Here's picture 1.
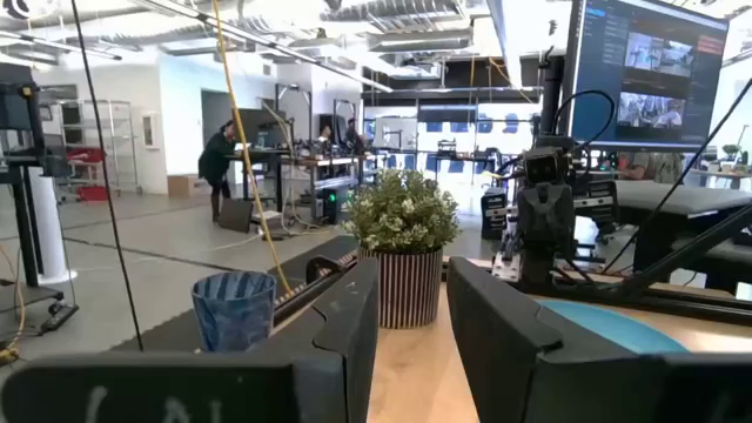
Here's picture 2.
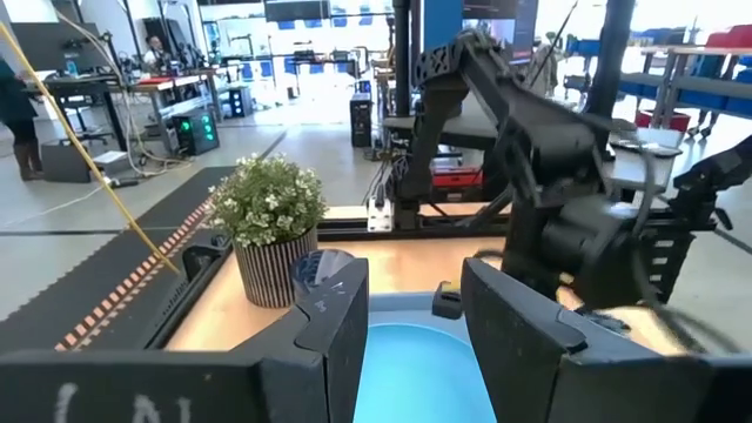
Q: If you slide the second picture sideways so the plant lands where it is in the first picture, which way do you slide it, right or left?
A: right
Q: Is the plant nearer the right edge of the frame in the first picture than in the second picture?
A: yes
